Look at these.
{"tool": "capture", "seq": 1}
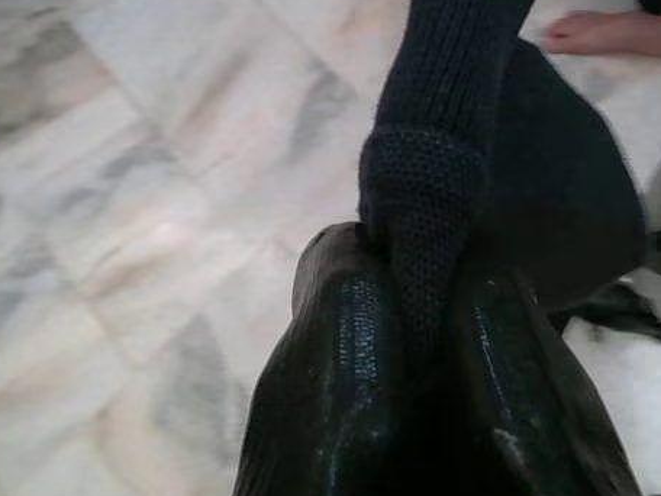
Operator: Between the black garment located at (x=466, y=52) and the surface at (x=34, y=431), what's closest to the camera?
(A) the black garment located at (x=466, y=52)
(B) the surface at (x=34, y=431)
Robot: (A) the black garment located at (x=466, y=52)
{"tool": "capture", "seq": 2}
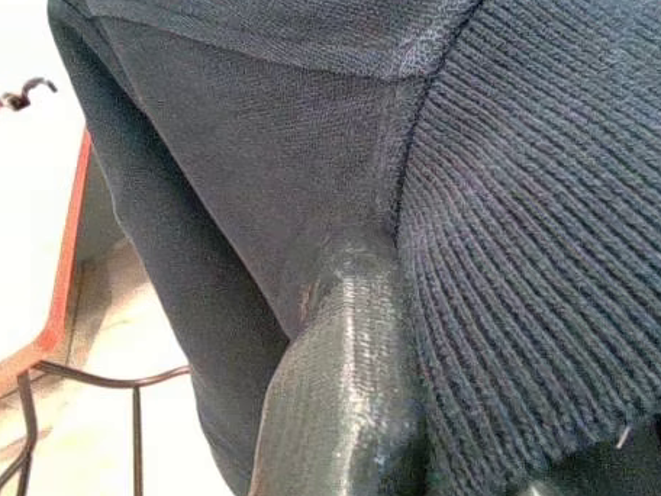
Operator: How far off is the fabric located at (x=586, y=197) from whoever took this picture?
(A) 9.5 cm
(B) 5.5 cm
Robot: (B) 5.5 cm
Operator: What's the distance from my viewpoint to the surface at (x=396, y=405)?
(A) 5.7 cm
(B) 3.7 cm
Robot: (A) 5.7 cm
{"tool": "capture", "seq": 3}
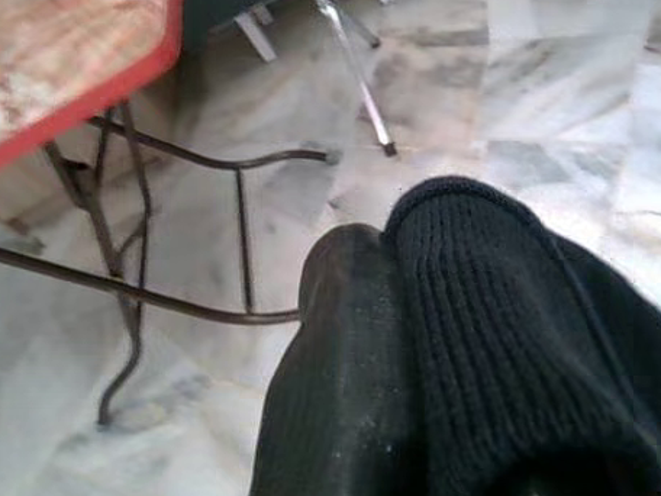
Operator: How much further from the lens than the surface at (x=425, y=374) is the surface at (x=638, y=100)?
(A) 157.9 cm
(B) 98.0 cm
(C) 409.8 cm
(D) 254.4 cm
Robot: (B) 98.0 cm
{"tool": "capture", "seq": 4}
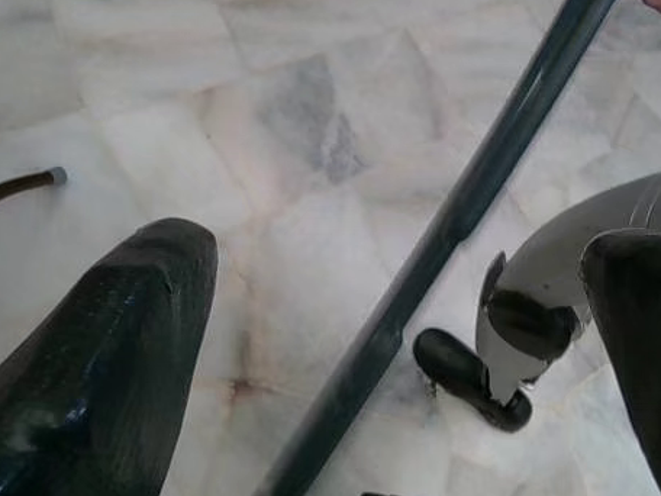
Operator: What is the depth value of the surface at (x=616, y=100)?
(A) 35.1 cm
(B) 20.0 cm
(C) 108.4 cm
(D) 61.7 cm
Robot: (C) 108.4 cm
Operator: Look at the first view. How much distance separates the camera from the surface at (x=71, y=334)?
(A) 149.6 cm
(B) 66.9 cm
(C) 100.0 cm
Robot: (C) 100.0 cm
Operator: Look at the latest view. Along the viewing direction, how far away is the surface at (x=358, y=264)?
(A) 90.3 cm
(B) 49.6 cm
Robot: (A) 90.3 cm
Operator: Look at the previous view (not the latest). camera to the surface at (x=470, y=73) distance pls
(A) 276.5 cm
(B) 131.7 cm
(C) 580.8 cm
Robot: (B) 131.7 cm
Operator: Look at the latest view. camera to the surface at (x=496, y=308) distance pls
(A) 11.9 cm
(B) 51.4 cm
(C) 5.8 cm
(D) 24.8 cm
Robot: (B) 51.4 cm
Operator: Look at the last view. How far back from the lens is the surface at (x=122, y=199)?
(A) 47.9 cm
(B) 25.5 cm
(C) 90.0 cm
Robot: (C) 90.0 cm
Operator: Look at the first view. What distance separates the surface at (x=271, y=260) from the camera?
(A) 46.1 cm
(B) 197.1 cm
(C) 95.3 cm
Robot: (C) 95.3 cm
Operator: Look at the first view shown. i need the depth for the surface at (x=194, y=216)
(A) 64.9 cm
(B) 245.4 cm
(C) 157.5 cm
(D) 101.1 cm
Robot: (D) 101.1 cm
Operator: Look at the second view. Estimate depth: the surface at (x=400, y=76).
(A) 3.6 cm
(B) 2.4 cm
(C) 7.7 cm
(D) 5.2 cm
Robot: (C) 7.7 cm
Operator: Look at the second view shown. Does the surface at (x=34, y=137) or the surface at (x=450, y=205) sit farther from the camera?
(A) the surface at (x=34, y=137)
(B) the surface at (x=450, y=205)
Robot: (A) the surface at (x=34, y=137)
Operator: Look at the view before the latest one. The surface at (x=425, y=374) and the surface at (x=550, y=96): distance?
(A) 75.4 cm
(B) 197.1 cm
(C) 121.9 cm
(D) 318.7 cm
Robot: (C) 121.9 cm
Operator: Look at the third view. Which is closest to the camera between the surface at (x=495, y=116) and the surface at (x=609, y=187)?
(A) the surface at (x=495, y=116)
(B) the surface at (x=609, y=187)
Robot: (B) the surface at (x=609, y=187)
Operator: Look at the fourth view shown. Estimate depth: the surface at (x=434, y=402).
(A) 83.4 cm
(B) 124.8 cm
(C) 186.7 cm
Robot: (A) 83.4 cm
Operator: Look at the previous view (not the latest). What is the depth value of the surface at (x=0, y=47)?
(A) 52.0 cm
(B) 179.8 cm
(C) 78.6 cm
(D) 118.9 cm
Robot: (A) 52.0 cm
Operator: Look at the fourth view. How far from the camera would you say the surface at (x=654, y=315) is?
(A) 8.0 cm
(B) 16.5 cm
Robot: (A) 8.0 cm
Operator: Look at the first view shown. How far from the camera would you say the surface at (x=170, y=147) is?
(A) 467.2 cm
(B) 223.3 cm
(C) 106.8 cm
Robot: (C) 106.8 cm
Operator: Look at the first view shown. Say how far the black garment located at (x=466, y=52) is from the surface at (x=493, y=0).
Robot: 0.8 cm
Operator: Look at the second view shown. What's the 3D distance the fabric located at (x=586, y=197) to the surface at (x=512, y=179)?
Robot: 0.8 cm
